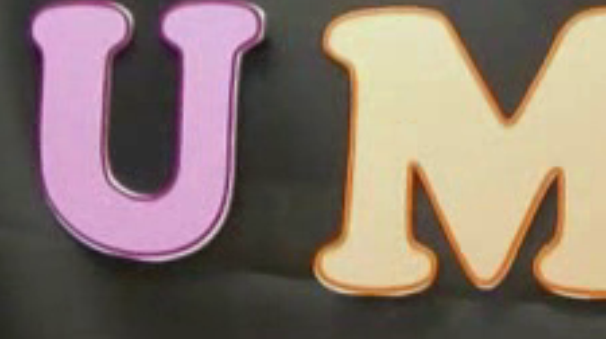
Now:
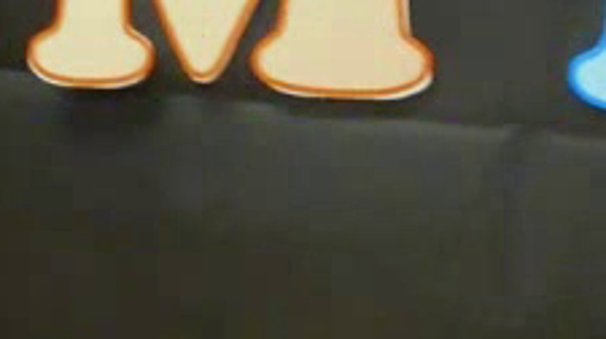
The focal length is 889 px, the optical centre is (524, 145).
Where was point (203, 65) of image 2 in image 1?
[485, 273]
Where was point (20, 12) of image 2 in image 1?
[296, 223]
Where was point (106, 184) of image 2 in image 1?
out of view
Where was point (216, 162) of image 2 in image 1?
out of view
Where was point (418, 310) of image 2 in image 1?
out of view
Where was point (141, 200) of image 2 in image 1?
out of view
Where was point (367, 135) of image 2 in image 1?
out of view
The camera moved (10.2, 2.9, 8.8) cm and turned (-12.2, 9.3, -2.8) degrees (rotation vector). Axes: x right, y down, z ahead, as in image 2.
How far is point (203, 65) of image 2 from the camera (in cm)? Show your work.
In image 1: (485, 273)
Lens distortion: too large to triangulate
Depth ≈ 69.5 cm
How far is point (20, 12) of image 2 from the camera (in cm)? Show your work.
In image 1: (296, 223)
Lens distortion: too large to triangulate
Depth ≈ 68.3 cm
